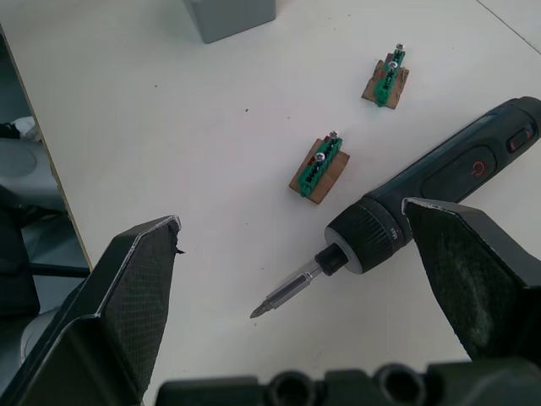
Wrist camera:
Depth-wise, of the spot at (470, 216) and the screwdriver at (439, 182), the nearer is the spot at (470, 216).
